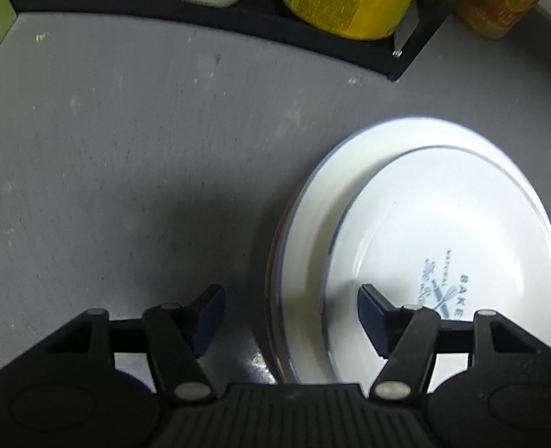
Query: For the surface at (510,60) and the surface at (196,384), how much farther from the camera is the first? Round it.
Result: Roughly 9 inches.
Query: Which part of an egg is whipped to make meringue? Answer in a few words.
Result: the egg white
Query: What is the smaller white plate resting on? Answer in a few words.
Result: a larger white plate
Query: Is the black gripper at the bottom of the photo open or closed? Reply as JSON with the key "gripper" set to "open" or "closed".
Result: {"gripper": "open"}
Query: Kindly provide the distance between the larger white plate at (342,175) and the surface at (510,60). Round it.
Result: Roughly 13 inches.
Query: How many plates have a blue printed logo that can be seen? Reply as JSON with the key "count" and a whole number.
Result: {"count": 1}
